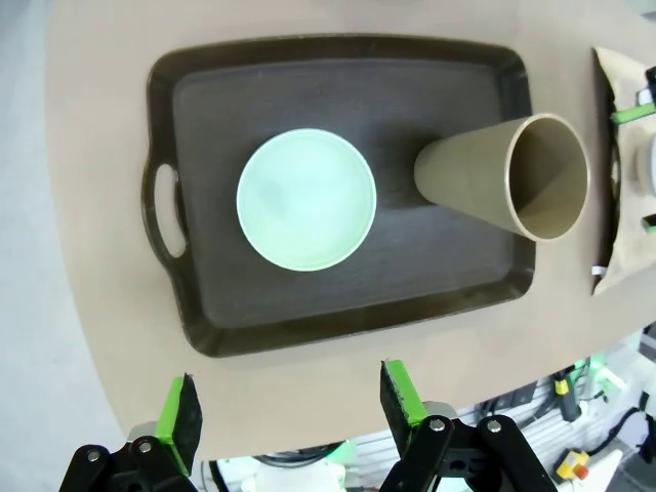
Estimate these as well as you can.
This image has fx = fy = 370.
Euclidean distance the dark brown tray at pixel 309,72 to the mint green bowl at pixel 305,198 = 122 mm
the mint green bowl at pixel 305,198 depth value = 343 mm
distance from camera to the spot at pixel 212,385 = 379 mm
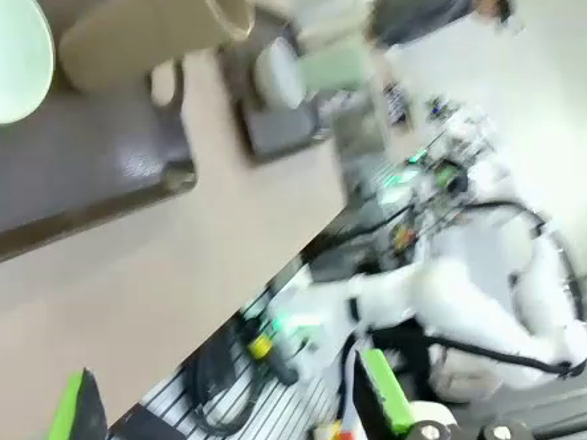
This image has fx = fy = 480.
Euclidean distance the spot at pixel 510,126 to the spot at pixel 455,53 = 977 mm
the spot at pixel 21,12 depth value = 287 mm
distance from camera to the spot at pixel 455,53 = 4774 mm
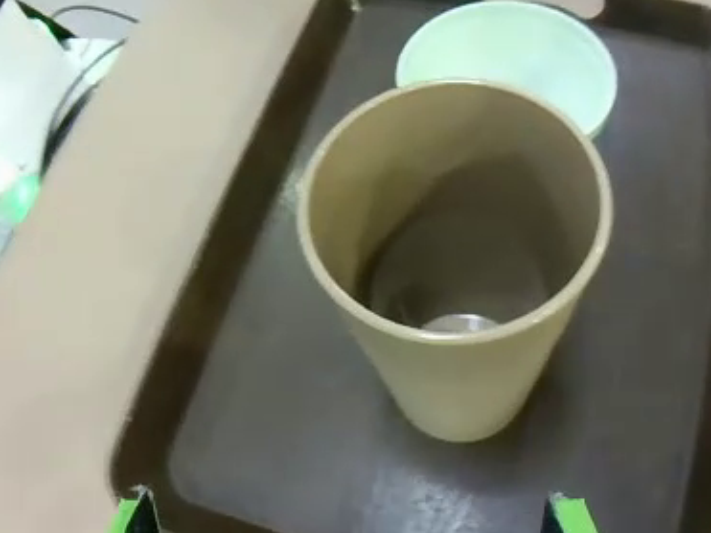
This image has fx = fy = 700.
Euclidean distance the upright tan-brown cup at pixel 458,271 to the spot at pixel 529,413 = 79 mm
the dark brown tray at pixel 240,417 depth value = 343 mm
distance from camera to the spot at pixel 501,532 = 294 mm
